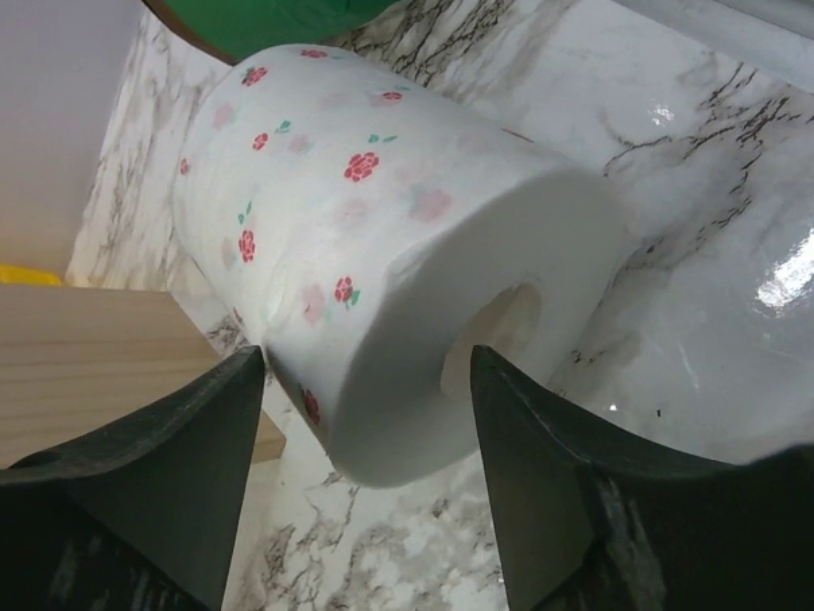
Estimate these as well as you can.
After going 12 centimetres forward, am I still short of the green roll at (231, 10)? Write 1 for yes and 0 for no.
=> 1
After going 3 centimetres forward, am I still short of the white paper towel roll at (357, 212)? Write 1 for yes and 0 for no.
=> 0
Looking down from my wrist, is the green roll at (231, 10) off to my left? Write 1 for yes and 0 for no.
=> 1
